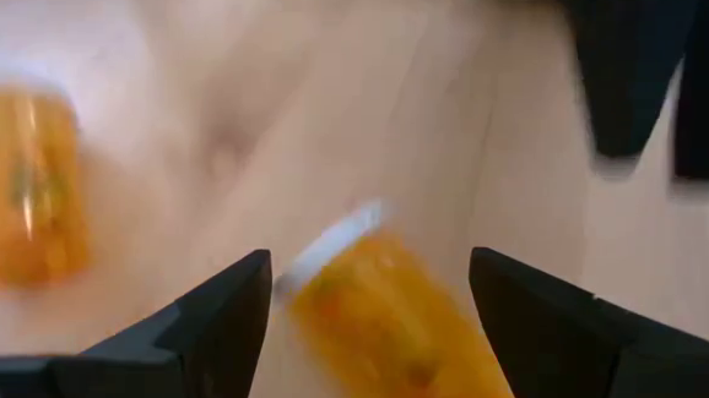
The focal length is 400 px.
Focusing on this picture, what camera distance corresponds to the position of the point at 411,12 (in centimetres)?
23.9

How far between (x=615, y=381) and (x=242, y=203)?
0.441ft

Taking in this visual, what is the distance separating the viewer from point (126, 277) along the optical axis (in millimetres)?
142

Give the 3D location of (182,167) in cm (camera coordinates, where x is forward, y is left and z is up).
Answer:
(16.9, 7.4, 1.4)

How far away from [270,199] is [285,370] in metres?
0.067

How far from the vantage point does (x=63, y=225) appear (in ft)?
0.432

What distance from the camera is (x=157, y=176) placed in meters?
0.166

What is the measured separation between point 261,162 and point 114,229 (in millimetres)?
64

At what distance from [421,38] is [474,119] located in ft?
0.208

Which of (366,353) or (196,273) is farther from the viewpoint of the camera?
(196,273)

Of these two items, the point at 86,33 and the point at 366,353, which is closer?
the point at 366,353

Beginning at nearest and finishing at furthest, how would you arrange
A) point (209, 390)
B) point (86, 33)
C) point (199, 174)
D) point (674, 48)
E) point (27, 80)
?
point (209, 390) → point (674, 48) → point (199, 174) → point (27, 80) → point (86, 33)

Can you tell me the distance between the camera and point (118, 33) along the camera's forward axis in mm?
213

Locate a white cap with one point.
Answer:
(336, 245)

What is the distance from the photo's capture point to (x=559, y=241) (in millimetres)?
163

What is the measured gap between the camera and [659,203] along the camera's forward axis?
177 millimetres

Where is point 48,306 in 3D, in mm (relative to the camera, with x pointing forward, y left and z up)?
(134, 107, -38)

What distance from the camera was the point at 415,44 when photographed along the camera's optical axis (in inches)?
8.80
